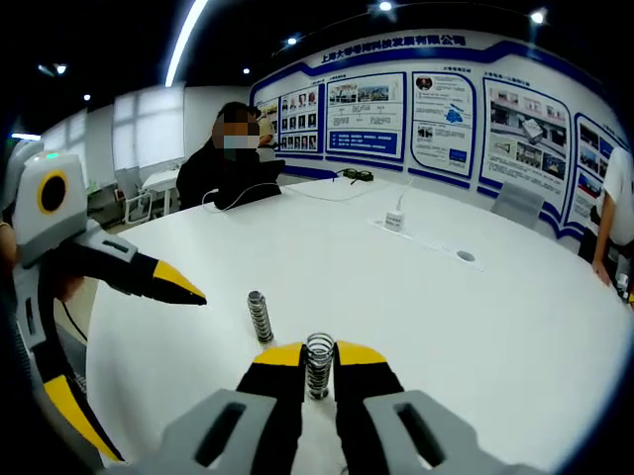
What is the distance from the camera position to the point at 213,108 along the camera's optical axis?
11.048 ft

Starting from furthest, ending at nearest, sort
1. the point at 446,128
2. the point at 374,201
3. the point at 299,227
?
the point at 446,128, the point at 374,201, the point at 299,227

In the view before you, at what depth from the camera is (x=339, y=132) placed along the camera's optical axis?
2.476 metres

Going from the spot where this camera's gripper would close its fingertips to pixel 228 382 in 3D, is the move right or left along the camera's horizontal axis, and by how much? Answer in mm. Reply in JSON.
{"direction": "left", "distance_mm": 83}

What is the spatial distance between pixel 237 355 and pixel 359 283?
0.177 metres

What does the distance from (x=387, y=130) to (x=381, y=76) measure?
0.688m

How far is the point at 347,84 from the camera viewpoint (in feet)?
6.793

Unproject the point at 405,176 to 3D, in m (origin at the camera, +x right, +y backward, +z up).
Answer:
(0.932, -2.065, 0.746)

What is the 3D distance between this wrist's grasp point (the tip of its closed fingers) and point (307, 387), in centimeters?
6.0

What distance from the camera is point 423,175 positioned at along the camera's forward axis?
6.248 feet

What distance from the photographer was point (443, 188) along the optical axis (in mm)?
1791

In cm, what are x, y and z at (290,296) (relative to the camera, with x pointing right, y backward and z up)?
(-3.6, -24.6, -6.3)

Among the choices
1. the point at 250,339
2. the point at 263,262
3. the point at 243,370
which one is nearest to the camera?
the point at 243,370

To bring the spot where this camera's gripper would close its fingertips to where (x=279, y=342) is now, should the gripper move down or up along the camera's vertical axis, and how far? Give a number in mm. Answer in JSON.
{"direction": "down", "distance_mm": 34}

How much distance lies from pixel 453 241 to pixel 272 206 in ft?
1.558

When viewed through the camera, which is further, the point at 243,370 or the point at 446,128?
the point at 446,128

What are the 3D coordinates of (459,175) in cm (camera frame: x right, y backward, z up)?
(133.8, -160.9, 66.8)

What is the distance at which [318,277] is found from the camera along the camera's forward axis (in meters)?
0.283

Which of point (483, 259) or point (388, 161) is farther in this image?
point (388, 161)

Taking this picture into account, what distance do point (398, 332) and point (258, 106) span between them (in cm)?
477.6

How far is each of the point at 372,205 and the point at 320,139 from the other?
8.507 feet

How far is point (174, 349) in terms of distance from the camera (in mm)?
154

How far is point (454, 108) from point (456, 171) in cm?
64.7

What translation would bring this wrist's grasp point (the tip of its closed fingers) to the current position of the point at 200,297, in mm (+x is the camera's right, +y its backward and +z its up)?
(-95, -11, 22)

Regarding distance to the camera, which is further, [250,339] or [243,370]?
[250,339]

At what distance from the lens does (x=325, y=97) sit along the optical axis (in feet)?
7.839

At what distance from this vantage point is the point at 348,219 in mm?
491
